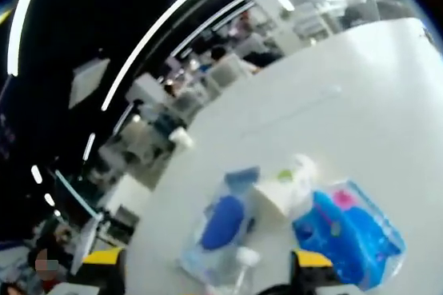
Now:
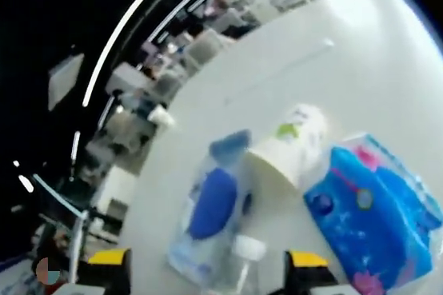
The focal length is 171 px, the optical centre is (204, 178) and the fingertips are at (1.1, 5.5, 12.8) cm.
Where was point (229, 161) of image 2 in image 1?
[239, 189]
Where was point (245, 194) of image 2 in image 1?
[249, 218]
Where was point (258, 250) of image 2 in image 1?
[255, 259]
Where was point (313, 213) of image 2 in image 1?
[297, 236]
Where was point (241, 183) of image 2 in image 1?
[248, 209]
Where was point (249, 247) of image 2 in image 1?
[248, 256]
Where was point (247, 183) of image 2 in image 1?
[252, 210]
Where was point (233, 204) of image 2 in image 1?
[240, 224]
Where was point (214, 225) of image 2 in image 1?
[223, 238]
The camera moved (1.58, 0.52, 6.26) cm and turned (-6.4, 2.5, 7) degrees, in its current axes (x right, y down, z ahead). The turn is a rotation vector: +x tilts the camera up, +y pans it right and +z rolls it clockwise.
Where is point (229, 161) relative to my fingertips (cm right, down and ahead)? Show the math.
Same point in image 1: (239, 189)
Lens distortion: small
With the camera's turn undone = (239, 189) rotated by (6.4, -2.5, -7) degrees = (231, 166)
Shift in y = 166 - 161 = 5 px, too small to triangulate
Estimated depth: about 25.1 cm
Right of the camera = (x - centre x) * depth / focal length = (229 - 204) * 25.1 / 171 = 3.7 cm
Down from the camera = (y - centre y) * depth / focal length = (161 - 178) * 25.1 / 171 = -2.5 cm
Offset = (right, down, depth) - fingertips = (3.7, -2.5, 25.1) - (1.1, 5.5, 12.8) = (2.6, -8.0, 12.3) cm
Is that point where the fingertips would close? no
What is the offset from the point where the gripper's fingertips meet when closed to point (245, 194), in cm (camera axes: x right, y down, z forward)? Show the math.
Same point in image 1: (249, 218)
Lens distortion: small
With the camera's turn undone = (249, 218) rotated by (6.4, -2.5, -7) degrees = (244, 193)
Shift in x = 244 - 245 = -1 px, too small to triangulate
Estimated depth: about 19.7 cm
Right of the camera = (x - centre x) * depth / focal length = (245 - 204) * 19.7 / 171 = 4.7 cm
Down from the camera = (y - centre y) * depth / focal length = (194 - 178) * 19.7 / 171 = 1.8 cm
Offset = (right, down, depth) - fingertips = (4.7, 1.8, 19.7) - (1.1, 5.5, 12.8) = (3.6, -3.7, 6.9) cm
Is that point where the fingertips would close? no
